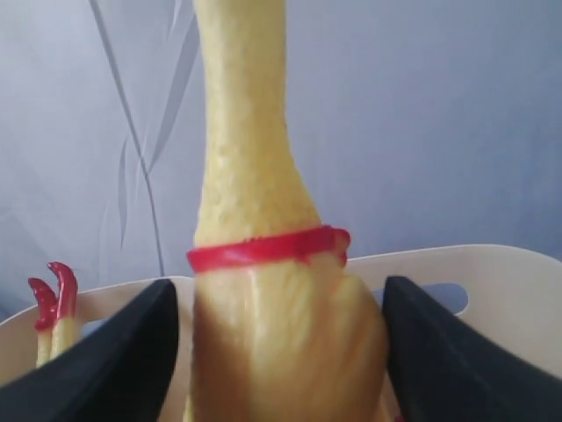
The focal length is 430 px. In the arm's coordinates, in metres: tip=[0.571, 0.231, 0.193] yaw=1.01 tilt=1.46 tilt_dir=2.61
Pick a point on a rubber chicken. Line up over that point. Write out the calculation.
Rubber chicken: pixel (290, 338)
Going straight down, the gripper lands at: (277, 307)
Error right in the image ~ 0.006 m
Error up in the image ~ -0.026 m
Image right, in the arm's axes = (cos(yaw), sin(yaw)) = (cos(1.01), sin(1.01)) = (0.532, 0.847)
Image up, in the arm's axes = (-sin(yaw), cos(yaw)) = (-0.847, 0.532)
Move = error right * image right + error up * image up = 0.006 * (0.532, 0.847) + (-0.026) * (-0.847, 0.532) = (0.025, -0.009) m
Goal = tip + move = (0.571, 0.231) + (0.025, -0.009) = (0.596, 0.222) m
Length of the move = sqrt(0.025**2 + (-0.009)**2) = 0.027 m
Lined up before the move (within 0.02 m)? 0.027 >= 0.02, so no
